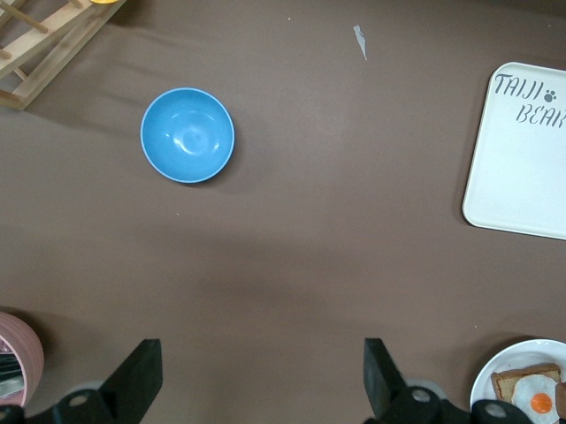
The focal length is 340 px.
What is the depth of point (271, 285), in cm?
57.8
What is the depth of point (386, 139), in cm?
55.2
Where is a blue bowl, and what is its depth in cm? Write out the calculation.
Pixel: (188, 135)
Opposite edges: (187, 87), (187, 183)
Size in pixels = 183 - 87 = 96 px
True size ≈ 13.7 cm
Depth = focal length × true size / size in pixels = 340 × 13.7 / 96 = 48.5 cm
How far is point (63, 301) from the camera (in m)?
0.57
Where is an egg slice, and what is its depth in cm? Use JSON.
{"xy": [534, 393], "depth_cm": 57.8}
